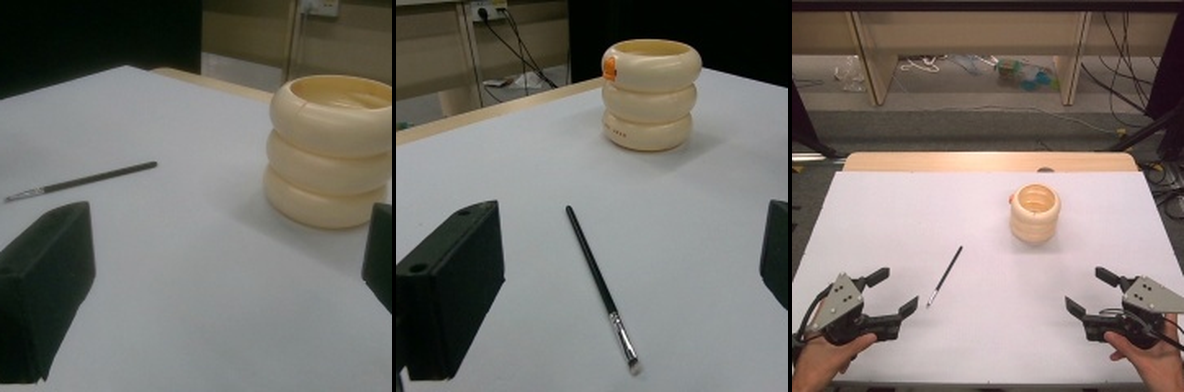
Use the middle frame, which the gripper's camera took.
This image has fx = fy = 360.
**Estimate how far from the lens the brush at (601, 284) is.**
It's roughly 22.7 centimeters from the lens.

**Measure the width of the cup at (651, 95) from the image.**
Close to 9.6 centimeters.

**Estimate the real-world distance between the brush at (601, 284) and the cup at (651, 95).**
20.1 centimeters

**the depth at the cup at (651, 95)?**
Approximately 34.5 centimeters.

